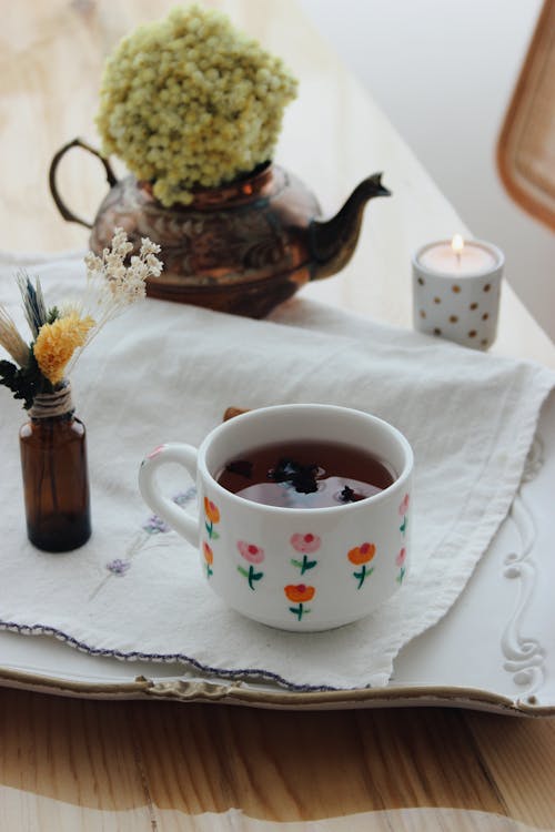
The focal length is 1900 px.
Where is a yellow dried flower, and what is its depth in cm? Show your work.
Location: (192, 103)
Opposite edges: (101, 137), (285, 68)
Apparent span = √((285 - 101)² + (137 - 68)²) = 197 px
Physical span ≈ 11.9 cm
Distance = focal length · physical span / apparent span = 1900 · 11.9 / 197 = 114.8 cm
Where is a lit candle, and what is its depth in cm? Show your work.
Location: (457, 291)
Opposite edges: (454, 235), (465, 345)
Apparent span = √((465 - 454)² + (345 - 235)²) = 111 px
Physical span ≈ 6.8 cm
Distance = focal length · physical span / apparent span = 1900 · 6.8 / 111 = 116.4 cm
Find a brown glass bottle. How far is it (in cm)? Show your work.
Location: (54, 474)
Opposite edges: (50, 394), (59, 549)
Apparent span = √((59 - 50)² + (549 - 394)²) = 155 px
Physical span ≈ 8.0 cm
Distance = focal length · physical span / apparent span = 1900 · 8.0 / 155 = 98.1 cm
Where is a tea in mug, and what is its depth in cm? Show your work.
Location: (306, 475)
Opposite edges: (215, 477), (395, 475)
Apparent span = √((395 - 215)² + (477 - 475)²) = 180 px
Physical span ≈ 8.8 cm
Distance = focal length · physical span / apparent span = 1900 · 8.8 / 180 = 92.9 cm
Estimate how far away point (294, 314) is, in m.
1.22
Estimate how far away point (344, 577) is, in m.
0.90
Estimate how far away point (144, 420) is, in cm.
108.7
